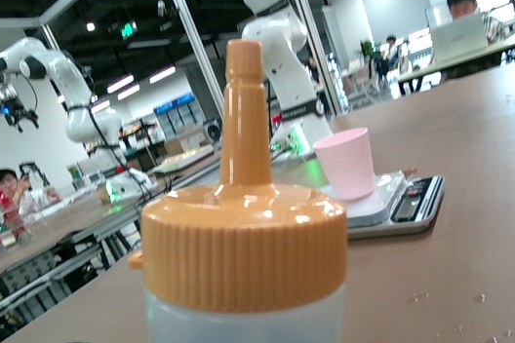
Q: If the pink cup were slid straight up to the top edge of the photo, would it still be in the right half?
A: Yes
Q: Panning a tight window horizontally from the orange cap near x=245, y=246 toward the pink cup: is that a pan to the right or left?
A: Right
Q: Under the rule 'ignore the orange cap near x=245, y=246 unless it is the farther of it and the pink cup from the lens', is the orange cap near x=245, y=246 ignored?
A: Yes
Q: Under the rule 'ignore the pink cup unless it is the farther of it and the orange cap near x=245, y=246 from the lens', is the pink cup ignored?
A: No
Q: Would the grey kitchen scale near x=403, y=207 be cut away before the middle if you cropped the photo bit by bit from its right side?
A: Yes
